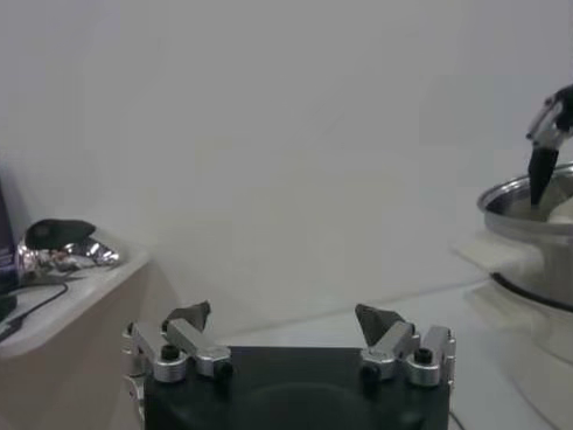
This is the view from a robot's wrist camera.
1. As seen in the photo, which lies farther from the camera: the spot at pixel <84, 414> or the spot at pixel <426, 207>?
The spot at pixel <84, 414>, it's more distant.
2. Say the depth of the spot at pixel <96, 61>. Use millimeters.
Approximately 693 mm.
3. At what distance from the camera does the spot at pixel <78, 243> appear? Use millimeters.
I'd estimate 681 mm.
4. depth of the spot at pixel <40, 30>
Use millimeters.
691 mm from the camera.
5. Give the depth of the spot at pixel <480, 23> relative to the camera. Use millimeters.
645 mm or so.
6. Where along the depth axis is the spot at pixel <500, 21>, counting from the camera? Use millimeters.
Around 644 mm.
